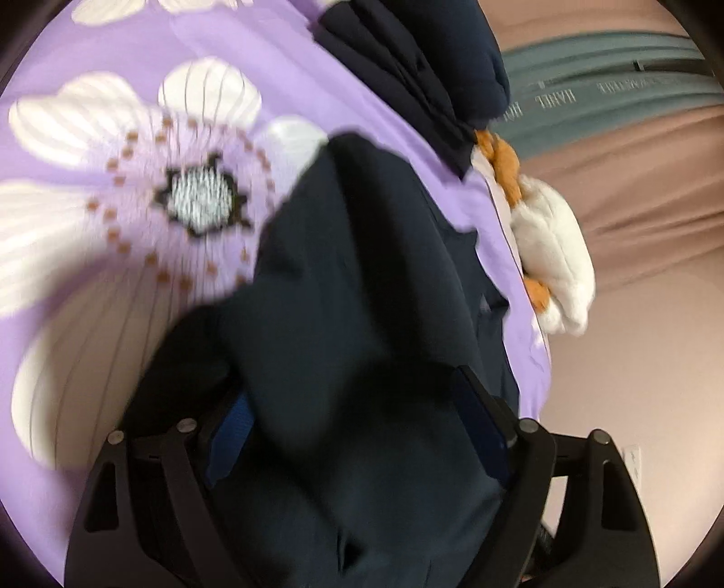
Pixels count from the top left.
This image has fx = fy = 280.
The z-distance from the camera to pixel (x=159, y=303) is 8.9 centimetres.
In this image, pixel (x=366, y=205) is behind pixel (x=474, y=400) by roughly 6.6 centimetres.
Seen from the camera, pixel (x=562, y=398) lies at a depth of 98.4 centimetres.
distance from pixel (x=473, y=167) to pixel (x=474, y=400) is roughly 40.5 centimetres
